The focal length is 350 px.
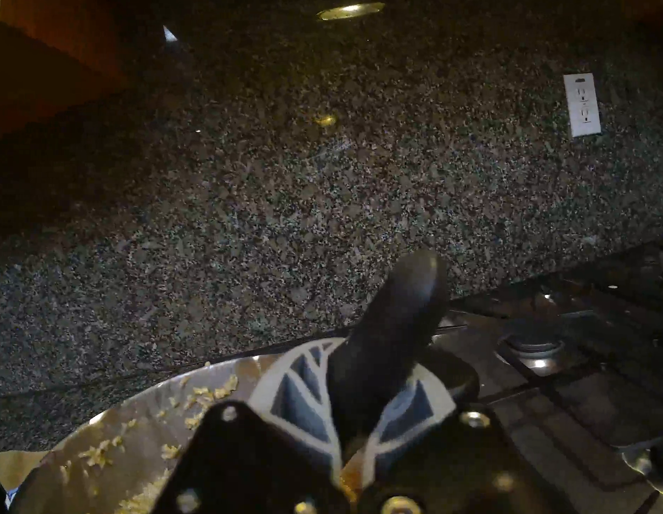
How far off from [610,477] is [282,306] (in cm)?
47.9

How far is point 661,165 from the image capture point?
580mm

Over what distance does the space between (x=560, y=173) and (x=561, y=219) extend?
0.273 ft

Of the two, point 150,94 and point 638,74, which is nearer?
point 150,94

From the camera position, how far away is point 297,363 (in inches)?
4.12

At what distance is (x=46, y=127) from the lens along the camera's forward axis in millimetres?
489

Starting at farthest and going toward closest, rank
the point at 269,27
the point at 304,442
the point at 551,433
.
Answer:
the point at 269,27 → the point at 551,433 → the point at 304,442

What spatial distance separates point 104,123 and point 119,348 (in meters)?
0.370

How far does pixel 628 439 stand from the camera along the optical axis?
0.691 feet

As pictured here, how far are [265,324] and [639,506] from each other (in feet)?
1.722

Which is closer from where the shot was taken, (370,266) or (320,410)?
(320,410)

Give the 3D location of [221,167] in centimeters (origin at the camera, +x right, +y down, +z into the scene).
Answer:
(-17.0, -13.7, 52.6)

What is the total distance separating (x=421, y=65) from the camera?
20.29 inches

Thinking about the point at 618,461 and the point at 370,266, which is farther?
the point at 370,266

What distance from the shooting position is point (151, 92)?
495 mm

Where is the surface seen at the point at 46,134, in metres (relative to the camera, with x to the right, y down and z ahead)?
(-0.461, -0.196, 0.492)

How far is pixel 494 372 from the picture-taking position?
349 millimetres

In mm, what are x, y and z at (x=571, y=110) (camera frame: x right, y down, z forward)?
(429, -265, 545)

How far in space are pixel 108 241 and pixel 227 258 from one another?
193mm

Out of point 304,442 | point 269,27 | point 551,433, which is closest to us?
point 304,442

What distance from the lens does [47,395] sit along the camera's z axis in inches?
21.96

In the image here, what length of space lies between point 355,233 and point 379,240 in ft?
0.137

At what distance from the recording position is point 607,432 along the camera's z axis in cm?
22.8
